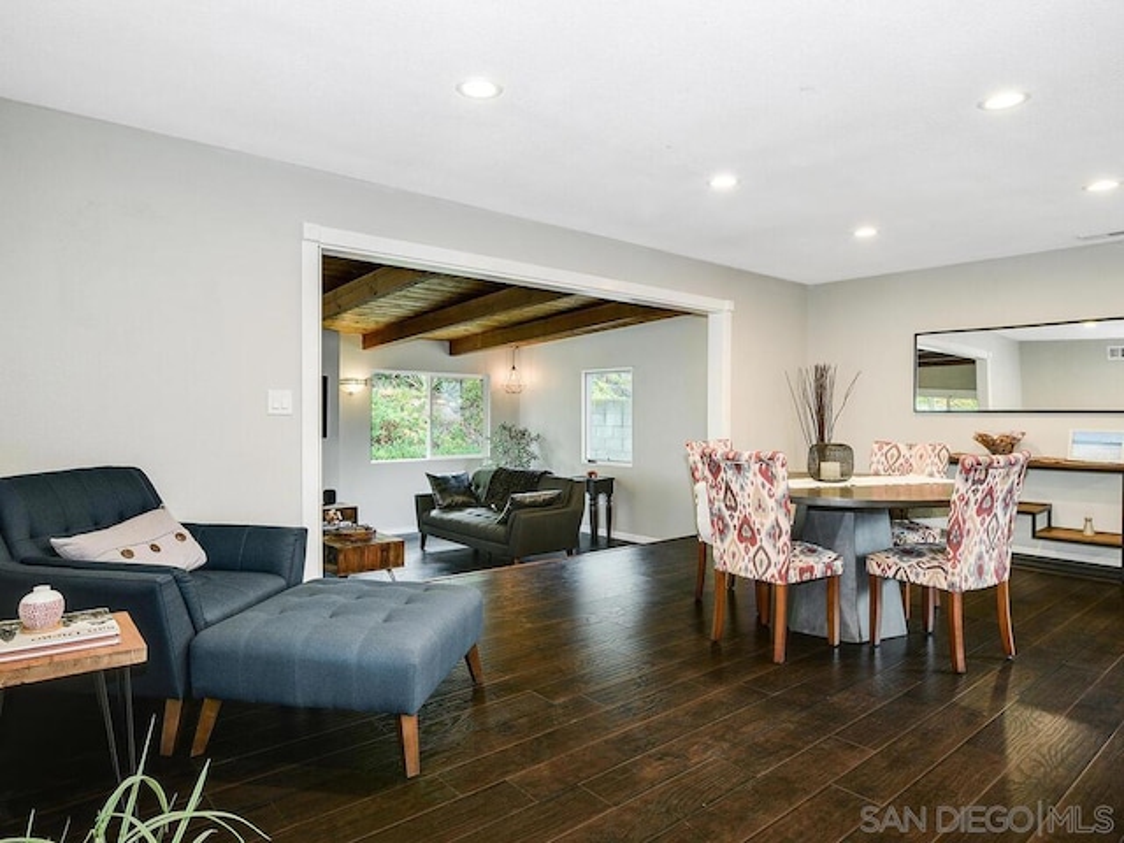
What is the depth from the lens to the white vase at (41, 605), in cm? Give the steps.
Edges: (18, 608), (65, 608)
Actual size parallel to the image plane ≈ 12.4 cm
Size in pixels = 65 - 18 = 47 px
Focal length ≈ 730 px
Distance from the camera = focal length · actual size / size in pixels = 730 · 12.4 / 47 = 192.6 cm
